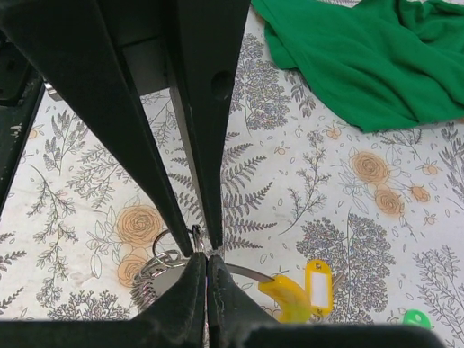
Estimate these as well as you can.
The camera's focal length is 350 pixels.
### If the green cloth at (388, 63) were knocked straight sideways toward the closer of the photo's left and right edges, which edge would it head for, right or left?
Right.

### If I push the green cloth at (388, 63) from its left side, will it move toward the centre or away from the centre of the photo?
Away from the centre.

